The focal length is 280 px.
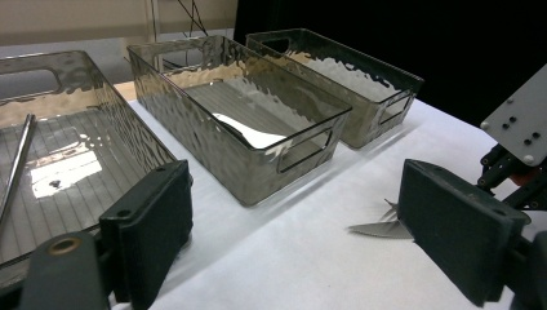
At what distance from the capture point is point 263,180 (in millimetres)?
270

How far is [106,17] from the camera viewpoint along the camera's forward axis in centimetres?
126.5

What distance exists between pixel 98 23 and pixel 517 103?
1539mm

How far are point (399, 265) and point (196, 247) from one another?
0.185 metres

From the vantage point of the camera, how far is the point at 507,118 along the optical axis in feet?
0.766

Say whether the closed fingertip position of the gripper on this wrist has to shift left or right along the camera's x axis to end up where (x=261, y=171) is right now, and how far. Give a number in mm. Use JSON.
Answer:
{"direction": "left", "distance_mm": 21}

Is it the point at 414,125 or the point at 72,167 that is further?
the point at 414,125

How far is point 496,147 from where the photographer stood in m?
0.288

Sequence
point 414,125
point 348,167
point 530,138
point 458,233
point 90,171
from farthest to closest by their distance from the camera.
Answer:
point 414,125 > point 348,167 > point 90,171 > point 530,138 > point 458,233

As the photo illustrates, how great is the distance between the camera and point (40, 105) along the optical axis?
0.329m

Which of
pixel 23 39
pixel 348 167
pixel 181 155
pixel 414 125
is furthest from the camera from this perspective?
pixel 23 39

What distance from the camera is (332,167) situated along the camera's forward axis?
35.4 centimetres

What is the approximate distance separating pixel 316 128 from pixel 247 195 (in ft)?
0.315

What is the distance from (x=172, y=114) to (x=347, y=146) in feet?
0.773

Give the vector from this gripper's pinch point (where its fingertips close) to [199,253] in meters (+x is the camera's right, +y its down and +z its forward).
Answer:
(-0.073, 0.076, 0.124)

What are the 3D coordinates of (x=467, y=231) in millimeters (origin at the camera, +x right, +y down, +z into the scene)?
(48, 19, 69)

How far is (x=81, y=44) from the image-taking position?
1290 mm

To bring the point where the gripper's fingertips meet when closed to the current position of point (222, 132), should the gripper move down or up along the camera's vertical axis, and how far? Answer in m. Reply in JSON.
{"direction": "up", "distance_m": 0.028}

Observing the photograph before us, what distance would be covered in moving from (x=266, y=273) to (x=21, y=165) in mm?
262

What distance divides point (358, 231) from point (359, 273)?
45 mm

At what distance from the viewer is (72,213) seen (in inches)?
9.64

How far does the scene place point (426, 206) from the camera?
82mm

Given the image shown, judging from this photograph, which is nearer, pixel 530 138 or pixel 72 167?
pixel 530 138

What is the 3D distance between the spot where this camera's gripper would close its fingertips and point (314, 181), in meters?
0.220

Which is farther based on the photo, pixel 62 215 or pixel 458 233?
pixel 62 215

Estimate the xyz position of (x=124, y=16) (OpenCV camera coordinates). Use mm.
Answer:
(-701, -654, 1306)

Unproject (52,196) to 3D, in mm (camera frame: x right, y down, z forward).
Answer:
(-204, 38, 256)
